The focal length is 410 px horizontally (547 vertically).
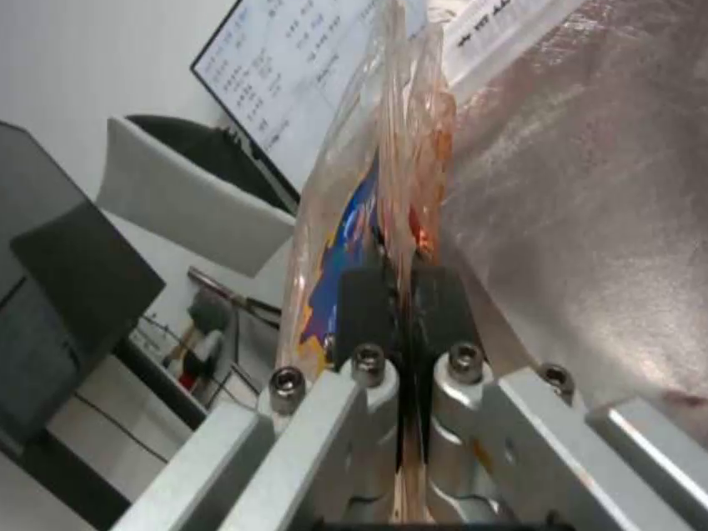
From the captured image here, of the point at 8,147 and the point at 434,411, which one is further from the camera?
the point at 8,147

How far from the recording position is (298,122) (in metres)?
2.46

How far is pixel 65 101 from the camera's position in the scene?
221.2 cm

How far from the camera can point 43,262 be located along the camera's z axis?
0.82 m

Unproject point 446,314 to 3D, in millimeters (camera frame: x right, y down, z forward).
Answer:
(24, 10, 107)

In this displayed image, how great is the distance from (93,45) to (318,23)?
1.25 m

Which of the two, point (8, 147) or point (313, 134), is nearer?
point (8, 147)

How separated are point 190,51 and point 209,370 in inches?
55.90

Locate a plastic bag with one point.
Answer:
(354,210)

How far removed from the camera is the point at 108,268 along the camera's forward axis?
3.510ft

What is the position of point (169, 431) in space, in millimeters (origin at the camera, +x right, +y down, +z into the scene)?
(-529, 358, 1166)

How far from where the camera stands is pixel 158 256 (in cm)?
245.3

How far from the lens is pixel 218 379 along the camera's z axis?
1.78 m

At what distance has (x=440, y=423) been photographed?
3.65 inches

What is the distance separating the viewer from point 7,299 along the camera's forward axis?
2.132 feet

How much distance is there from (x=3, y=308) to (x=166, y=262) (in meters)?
1.93

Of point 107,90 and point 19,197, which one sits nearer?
point 19,197

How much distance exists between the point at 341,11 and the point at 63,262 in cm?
203.9
